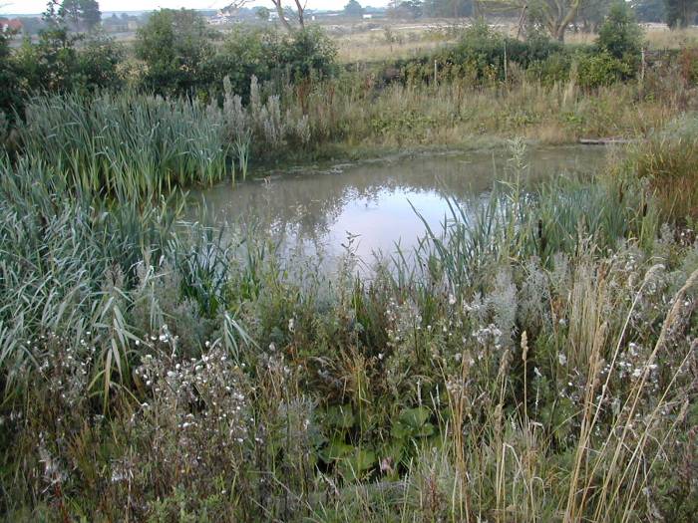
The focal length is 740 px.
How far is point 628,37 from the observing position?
13.9 meters

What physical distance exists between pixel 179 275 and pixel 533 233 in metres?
2.14

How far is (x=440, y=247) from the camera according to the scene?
4.25 metres

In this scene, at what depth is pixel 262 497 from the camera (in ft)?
8.02

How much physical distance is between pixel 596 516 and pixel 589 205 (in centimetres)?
306

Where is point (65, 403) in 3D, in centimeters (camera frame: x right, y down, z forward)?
(-108, 54, 283)

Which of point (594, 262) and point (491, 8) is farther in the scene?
point (491, 8)

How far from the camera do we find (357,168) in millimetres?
9508

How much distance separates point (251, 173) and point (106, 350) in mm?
5923

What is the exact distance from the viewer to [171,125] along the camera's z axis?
26.6ft

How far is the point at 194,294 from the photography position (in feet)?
13.5

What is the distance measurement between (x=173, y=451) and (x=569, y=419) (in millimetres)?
1346

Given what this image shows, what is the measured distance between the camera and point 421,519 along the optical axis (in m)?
2.09

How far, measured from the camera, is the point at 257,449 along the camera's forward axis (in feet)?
8.22

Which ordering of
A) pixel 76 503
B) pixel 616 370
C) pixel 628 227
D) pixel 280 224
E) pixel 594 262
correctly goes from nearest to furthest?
pixel 76 503
pixel 616 370
pixel 594 262
pixel 628 227
pixel 280 224

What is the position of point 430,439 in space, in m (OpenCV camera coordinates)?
(0.33, 0.73, 3.06)

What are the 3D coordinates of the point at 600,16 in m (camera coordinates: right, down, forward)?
(12.41, -12.09, 36.72)

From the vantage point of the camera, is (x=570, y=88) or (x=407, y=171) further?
(x=570, y=88)

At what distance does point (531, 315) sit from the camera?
3557 mm

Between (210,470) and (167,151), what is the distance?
20.1 ft

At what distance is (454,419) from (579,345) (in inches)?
46.2

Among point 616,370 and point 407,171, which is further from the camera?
point 407,171

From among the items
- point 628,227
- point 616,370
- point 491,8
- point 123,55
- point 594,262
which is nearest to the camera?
point 616,370
